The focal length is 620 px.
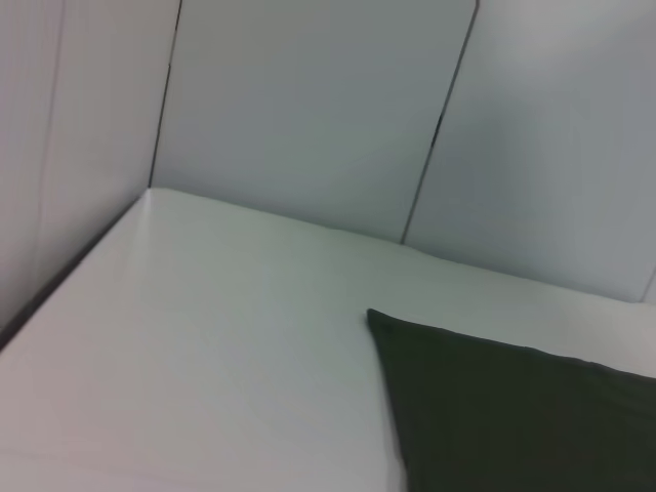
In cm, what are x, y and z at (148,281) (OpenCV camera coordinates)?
(-16.6, 3.0, 60.1)

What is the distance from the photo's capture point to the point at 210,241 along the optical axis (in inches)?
29.33

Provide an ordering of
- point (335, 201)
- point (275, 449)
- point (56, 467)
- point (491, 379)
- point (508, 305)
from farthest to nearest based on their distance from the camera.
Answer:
1. point (335, 201)
2. point (508, 305)
3. point (491, 379)
4. point (275, 449)
5. point (56, 467)

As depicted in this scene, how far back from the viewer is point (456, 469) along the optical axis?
44.4cm

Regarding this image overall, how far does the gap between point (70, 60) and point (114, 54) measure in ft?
0.359

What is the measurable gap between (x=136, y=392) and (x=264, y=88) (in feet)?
1.765

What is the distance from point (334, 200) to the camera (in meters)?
0.917

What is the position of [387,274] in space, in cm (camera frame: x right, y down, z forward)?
(8.5, 3.1, 80.2)

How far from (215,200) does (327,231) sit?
0.167m

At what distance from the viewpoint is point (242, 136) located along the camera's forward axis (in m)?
0.885

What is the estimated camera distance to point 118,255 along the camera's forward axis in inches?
25.13

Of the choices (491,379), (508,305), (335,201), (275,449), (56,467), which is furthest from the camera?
(335,201)

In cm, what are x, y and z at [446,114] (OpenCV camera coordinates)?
(17.5, -19.1, 88.0)

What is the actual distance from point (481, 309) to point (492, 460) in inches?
12.78

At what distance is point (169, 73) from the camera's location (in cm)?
85.4

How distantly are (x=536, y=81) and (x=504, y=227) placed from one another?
8.29 inches

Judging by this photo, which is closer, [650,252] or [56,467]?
[56,467]

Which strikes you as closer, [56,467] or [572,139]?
[56,467]

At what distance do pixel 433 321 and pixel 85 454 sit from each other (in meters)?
0.420

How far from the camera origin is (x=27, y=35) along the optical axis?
0.445 meters

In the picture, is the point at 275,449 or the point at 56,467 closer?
the point at 56,467

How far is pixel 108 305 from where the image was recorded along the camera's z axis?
53.6 cm

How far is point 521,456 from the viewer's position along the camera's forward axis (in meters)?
0.482
